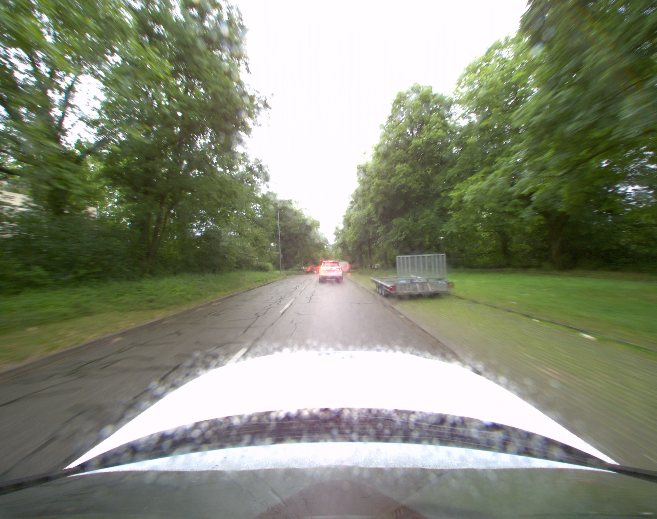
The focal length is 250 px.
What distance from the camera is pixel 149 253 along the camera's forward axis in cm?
1298

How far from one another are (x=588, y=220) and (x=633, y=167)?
10.9 m

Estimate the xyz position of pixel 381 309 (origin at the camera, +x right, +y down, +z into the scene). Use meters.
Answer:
(1.52, 1.60, 7.72)

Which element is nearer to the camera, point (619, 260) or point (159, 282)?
point (159, 282)

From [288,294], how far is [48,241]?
9.81m

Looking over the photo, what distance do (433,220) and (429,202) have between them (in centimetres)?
349

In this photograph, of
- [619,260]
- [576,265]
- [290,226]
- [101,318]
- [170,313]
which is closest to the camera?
[101,318]

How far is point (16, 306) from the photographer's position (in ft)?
19.6

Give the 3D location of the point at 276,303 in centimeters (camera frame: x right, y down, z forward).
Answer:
(-207, 167, 902)

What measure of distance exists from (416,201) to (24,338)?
2119cm

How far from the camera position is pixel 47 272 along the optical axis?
8078 millimetres

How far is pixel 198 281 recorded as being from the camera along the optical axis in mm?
13178

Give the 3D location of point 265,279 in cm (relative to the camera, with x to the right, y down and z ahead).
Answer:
(-592, 182, 2149)

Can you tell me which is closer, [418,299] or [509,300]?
[509,300]

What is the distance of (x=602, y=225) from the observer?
15.9 meters

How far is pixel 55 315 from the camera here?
6.04 meters

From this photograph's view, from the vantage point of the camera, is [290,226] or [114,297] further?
[290,226]

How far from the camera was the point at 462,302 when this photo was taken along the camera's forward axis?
8037 mm

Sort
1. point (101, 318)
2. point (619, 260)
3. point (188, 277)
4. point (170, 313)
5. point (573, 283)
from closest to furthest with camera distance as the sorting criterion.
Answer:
point (101, 318) < point (170, 313) < point (573, 283) < point (188, 277) < point (619, 260)

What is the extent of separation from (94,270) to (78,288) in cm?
103

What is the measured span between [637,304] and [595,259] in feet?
81.2

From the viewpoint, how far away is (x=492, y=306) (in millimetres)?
6968

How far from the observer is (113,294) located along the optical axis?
8.31 m
